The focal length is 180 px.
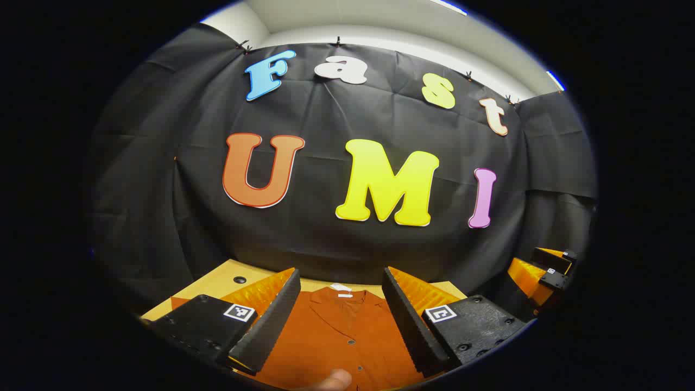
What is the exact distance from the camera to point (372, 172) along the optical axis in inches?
22.15

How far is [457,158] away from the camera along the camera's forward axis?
0.58 m

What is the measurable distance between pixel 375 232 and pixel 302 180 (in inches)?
12.48

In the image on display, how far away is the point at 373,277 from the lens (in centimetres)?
64.3

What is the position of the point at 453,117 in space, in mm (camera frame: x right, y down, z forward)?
(486, -427, 581)

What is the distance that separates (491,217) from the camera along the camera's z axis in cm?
59.1

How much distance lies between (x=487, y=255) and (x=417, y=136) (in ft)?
2.46

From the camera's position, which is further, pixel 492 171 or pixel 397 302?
pixel 492 171

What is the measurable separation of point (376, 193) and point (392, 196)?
5.9 centimetres

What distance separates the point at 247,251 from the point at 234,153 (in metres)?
0.44

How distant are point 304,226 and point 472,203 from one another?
67.5cm

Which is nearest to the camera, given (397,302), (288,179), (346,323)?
(397,302)

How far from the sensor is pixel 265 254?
1.984 ft

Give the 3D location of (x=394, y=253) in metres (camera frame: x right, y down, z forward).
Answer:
(0.182, 0.222, 0.600)

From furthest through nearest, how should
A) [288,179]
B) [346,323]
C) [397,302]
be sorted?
[288,179] > [346,323] > [397,302]

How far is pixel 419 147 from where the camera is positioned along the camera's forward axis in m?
0.57

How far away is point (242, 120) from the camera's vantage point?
0.53m

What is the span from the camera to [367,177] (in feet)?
1.85

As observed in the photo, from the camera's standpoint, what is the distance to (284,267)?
62.5cm

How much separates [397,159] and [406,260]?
0.43m

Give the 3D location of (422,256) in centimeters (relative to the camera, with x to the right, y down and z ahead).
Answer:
(30.3, 24.8, 60.8)

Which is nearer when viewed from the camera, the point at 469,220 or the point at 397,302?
the point at 397,302
